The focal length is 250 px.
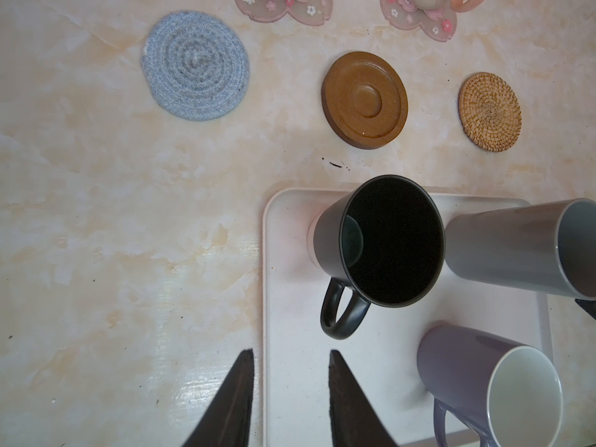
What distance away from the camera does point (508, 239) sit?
246 millimetres

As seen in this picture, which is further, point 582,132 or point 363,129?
point 582,132

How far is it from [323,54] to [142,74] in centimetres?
20.0

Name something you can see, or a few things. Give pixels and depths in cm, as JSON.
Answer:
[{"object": "rattan coaster", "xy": [490, 110], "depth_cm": 35.5}, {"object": "brown coaster", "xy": [364, 99], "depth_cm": 30.1}, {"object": "grey woven coaster", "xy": [195, 65], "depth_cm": 25.1}]

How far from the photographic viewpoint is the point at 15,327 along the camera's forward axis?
20.1 centimetres

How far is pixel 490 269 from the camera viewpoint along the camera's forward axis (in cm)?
26.9

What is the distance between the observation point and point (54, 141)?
21.7 cm

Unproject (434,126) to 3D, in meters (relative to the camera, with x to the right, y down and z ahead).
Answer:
(0.179, -0.120, 0.334)

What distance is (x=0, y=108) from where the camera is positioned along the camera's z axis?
0.683 feet

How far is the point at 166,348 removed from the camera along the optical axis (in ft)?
0.755

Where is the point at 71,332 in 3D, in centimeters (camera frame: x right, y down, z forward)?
(-19.6, 8.8, 21.1)

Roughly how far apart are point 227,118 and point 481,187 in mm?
339

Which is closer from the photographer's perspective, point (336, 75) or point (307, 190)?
point (307, 190)

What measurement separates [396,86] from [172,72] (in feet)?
0.838

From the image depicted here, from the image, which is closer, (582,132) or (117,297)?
(117,297)

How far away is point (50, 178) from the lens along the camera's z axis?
21.5 cm

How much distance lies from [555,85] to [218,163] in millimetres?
530

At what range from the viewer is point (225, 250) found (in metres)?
0.251
